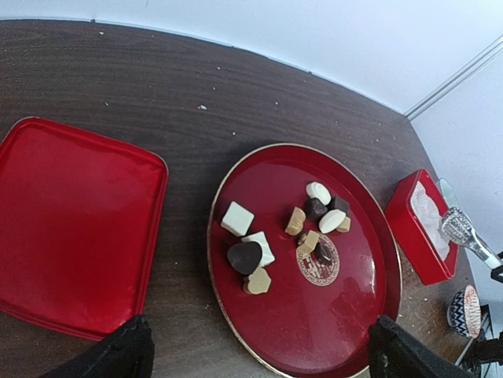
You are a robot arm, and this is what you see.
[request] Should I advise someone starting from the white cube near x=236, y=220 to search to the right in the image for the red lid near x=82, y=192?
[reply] no
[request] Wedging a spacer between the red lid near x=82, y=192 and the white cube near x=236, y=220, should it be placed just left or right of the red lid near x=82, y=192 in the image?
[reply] right
